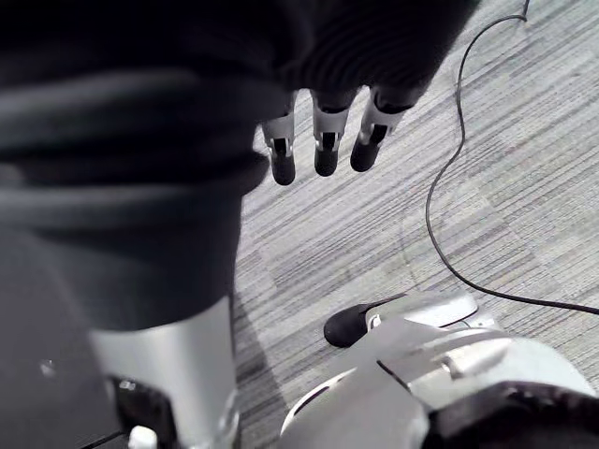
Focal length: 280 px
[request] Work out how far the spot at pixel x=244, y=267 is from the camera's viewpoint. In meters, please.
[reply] 0.723 m
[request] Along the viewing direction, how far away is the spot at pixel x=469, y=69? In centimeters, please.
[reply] 62.0 cm
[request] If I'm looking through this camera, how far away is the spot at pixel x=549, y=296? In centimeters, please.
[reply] 49.1 cm
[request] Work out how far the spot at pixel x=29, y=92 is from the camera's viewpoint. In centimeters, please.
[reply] 3.5 cm
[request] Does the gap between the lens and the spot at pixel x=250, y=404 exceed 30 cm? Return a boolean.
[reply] True
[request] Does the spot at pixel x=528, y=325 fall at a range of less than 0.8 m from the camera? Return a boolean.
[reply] True
